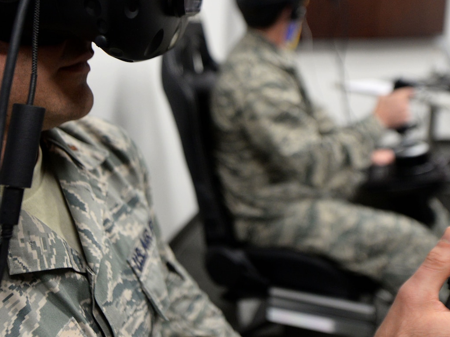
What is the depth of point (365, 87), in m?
2.113
